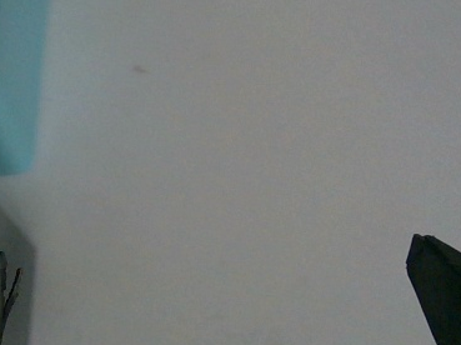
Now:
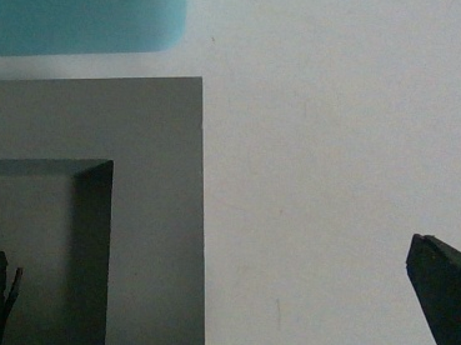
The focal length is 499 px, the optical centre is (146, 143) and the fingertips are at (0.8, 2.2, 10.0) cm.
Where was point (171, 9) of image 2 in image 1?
[12, 151]
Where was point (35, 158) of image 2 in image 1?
out of view
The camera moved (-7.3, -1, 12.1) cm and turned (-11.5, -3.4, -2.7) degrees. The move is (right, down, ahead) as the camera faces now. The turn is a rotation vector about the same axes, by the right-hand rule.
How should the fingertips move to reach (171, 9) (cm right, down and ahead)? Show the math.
In image 1: (12, 151)
Lens distortion: small
Without the rotation = (12, 151) rotated by (11.5, 3.4, 2.7) degrees = (43, 45)
Shift in x = 43 - 171 = -128 px
Pixels from centre = 43 - 146 = -103 px
Depth = (focal length × move right - pixels from centre × move ahead) / shift = (499 × (-7.3) - (-103) × 12.1) / (-128) = (-3642.7 - (-1246.3)) / (-128) = -2396.4 / (-128) = 18.7 cm
Right of the camera = (x - centre x) × depth / focal length = (171 - 146) × 18.7 / 499 = 0.9 cm
Down from the camera = (y - centre y) × depth / focal length = (9 - 143) × 18.7 / 499 = -5.0 cm
From the fingertips = (right, down, depth) - fingertips = (0.9, -5.0, 18.7) - (0.8, 2.2, 10.0) = (0.1, -7.2, 8.7) cm
Between the fingers? no
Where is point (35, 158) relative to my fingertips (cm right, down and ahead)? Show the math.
In image 1: out of view, so can't triangulate
Depth by eye ≈ 11.9 cm
Right of the camera = (x - centre x) × depth / focal length = (35 - 146) × 11.9 / 499 = -2.6 cm
Down from the camera = (y - centre y) × depth / focal length = (158 - 143) × 11.9 / 499 = 0.4 cm
From the fingertips = (right, down, depth) - fingertips = (-2.6, 0.4, 11.9) - (0.8, 2.2, 10.0) = (-3.4, -1.8, 1.9) cm
Between the fingers? no
